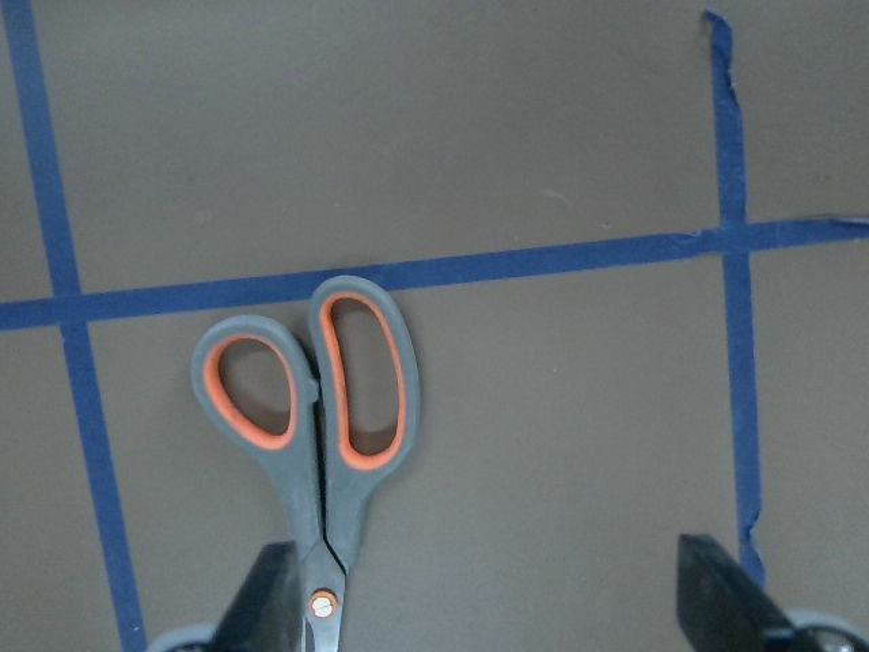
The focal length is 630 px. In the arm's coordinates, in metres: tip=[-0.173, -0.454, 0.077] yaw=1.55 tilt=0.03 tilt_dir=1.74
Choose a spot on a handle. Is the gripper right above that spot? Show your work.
Handle: pixel (355, 474)
Where the gripper would land: (464, 463)
Error right in the image ≈ -0.039 m
Error up in the image ≈ 0.000 m
Image right, in the arm's axes = (cos(yaw), sin(yaw)) = (cos(1.55), sin(1.55)) = (0.021, 1.000)
Image up, in the arm's axes = (-sin(yaw), cos(yaw)) = (-1.000, 0.021)
Move = error right * image right + error up * image up = -0.039 * (0.021, 1.000) + 0.000 * (-1.000, 0.021) = (-0.001, -0.039) m
New position = tip + move = (-0.173, -0.454) + (-0.001, -0.039) = (-0.174, -0.493) m
Length of the move = sqrt((-0.001)^2 + (-0.039)^2) = 0.039 m
Lined up (within 0.02 m)? 0.039 >= 0.02, so no
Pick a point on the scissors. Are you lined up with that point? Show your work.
Scissors: pixel (323, 481)
Where the gripper would land: (464, 463)
Error right in the image ≈ -0.051 m
Error up in the image ≈ -0.003 m
Image right, in the arm's axes = (cos(yaw), sin(yaw)) = (cos(1.55), sin(1.55)) = (0.021, 1.000)
Image up, in the arm's axes = (-sin(yaw), cos(yaw)) = (-1.000, 0.021)
Move = error right * image right + error up * image up = -0.051 * (0.021, 1.000) + (-0.003) * (-1.000, 0.021) = (0.002, -0.051) m
New position = tip + move = (-0.173, -0.454) + (0.002, -0.051) = (-0.171, -0.505) m
Length of the move = sqrt(0.002^2 + (-0.051)^2) = 0.051 m
Lined up (within 0.02 m)? 0.051 >= 0.02, so no
